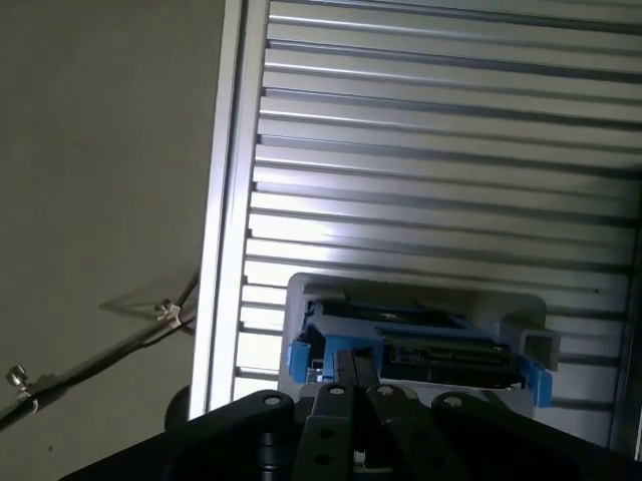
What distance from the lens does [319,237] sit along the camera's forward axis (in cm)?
33.9

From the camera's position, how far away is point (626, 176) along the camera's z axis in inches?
13.14

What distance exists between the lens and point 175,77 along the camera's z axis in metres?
1.17

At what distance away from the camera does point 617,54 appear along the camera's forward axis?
1.086 ft

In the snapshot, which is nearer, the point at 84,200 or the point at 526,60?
the point at 526,60

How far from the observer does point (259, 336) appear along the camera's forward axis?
1.114 ft

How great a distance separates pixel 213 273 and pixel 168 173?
0.94 m

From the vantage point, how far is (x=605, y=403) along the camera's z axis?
0.34m

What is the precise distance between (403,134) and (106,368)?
1.22m

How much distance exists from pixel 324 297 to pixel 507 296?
15.6 centimetres

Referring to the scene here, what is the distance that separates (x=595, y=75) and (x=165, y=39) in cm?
117.9

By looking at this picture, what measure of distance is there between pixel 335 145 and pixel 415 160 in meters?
0.07

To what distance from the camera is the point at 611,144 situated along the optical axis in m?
0.33

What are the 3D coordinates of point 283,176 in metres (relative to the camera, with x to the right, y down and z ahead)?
(-0.032, -0.059, 0.339)

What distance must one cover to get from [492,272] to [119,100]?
1211 mm

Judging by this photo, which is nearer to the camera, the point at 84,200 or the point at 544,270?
the point at 544,270

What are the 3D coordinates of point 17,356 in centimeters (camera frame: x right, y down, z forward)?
(-92.4, 33.6, 119.7)

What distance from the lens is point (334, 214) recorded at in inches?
13.32

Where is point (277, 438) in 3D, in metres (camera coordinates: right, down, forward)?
(-0.010, 0.046, 0.095)

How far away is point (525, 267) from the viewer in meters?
0.34

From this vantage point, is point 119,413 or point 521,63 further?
point 119,413
